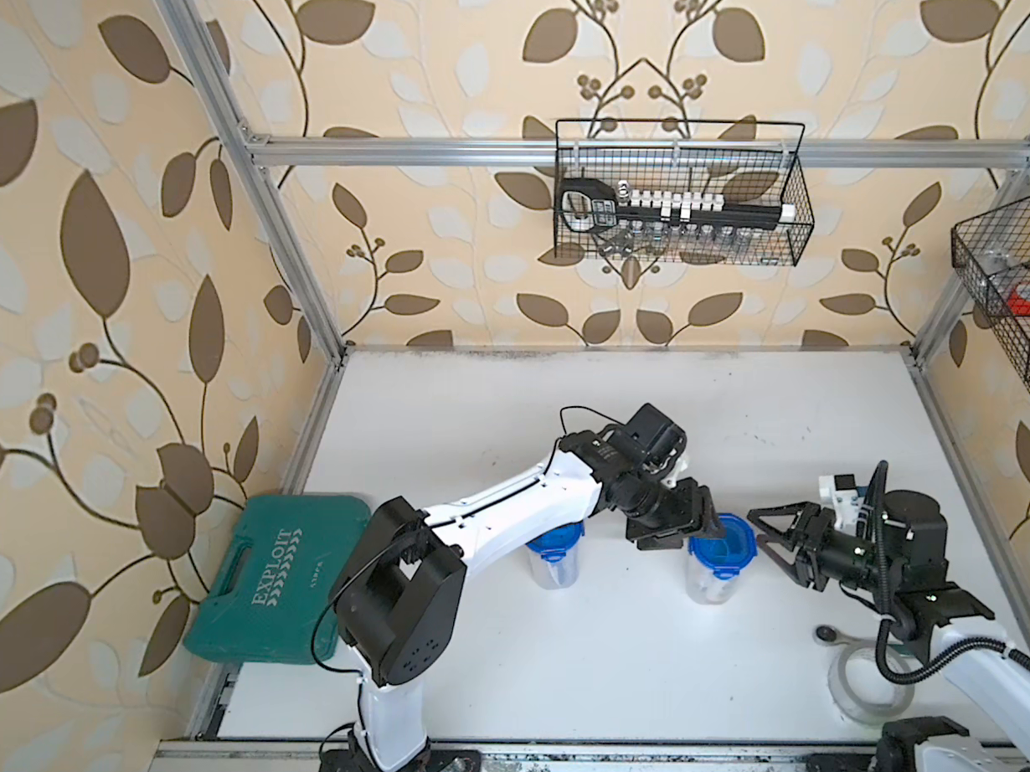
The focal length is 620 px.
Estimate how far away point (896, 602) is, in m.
0.642
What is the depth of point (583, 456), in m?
0.634
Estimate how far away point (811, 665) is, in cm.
85.5
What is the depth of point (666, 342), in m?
1.254
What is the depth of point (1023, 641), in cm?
86.9
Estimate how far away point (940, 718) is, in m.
0.685
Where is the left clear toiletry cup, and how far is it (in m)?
(553, 574), 0.876 m
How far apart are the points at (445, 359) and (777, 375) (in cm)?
65.0
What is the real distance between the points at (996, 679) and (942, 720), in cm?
20.2
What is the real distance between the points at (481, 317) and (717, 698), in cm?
78.2
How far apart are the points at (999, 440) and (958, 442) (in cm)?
12.8
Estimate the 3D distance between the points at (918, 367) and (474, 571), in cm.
107.5
